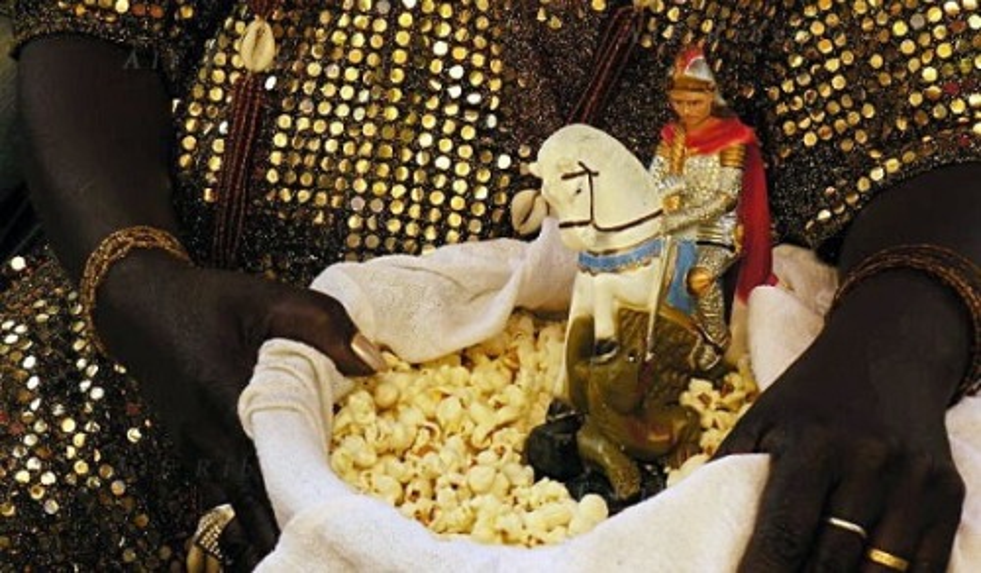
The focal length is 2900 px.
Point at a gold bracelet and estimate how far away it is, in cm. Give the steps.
Pixel: (116, 256)
Edge pixels: (83, 316), (154, 228)
Size in the image = sqrt((154 - 83)^2 + (316 - 228)^2) = 113 px
Actual size: about 5.9 cm
Depth = focal length * actual size / size in the image = 2900 * 5.9 / 113 = 151.4 cm
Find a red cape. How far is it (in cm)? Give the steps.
Pixel: (748, 197)
Edge pixels: (719, 120), (768, 283)
Size in the image = sqrt((768 - 719)^2 + (283 - 120)^2) = 170 px
Actual size: about 8.3 cm
Depth = focal length * actual size / size in the image = 2900 * 8.3 / 170 = 141.6 cm
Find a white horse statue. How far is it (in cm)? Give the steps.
Pixel: (605, 224)
Edge pixels: (579, 124), (615, 348)
Size in the image = sqrt((615 - 579)^2 + (348 - 124)^2) = 227 px
Actual size: about 10.4 cm
Depth = focal length * actual size / size in the image = 2900 * 10.4 / 227 = 132.9 cm
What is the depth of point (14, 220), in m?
1.81
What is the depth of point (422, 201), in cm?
154.5
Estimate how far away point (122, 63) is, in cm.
160.2
